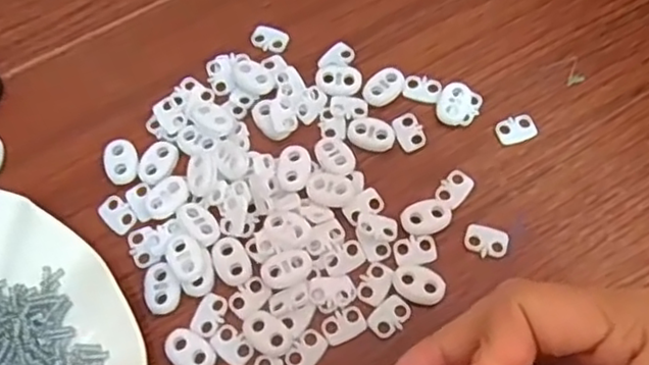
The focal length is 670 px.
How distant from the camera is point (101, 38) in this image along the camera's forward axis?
354 mm

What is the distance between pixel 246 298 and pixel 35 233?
95 millimetres

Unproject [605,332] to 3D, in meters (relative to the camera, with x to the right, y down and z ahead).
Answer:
(0.083, 0.045, 0.198)

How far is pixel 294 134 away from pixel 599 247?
0.491ft

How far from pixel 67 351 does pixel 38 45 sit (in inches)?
6.71

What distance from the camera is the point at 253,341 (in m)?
0.284

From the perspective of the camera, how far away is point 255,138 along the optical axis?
321 mm

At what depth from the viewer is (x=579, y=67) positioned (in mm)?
336

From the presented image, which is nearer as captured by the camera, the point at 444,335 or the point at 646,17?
the point at 444,335

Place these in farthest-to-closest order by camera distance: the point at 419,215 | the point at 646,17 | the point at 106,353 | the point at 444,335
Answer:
the point at 646,17, the point at 419,215, the point at 106,353, the point at 444,335

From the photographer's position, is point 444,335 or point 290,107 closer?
point 444,335

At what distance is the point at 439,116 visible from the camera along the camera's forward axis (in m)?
0.324

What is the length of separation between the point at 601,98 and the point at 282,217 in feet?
0.555

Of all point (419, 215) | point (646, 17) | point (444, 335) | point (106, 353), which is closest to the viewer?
point (444, 335)

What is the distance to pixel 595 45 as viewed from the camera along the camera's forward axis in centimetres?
34.2

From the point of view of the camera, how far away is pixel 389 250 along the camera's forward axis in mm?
299

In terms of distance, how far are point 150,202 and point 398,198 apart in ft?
0.376

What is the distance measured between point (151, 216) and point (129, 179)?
0.077 feet

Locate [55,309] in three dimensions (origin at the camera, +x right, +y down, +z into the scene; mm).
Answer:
(-113, 53, 280)

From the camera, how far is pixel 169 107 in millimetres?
330

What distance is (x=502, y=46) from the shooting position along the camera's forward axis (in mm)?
344

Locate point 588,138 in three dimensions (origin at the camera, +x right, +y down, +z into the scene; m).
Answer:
(0.127, -0.021, 0.321)

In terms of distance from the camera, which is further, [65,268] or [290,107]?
[290,107]
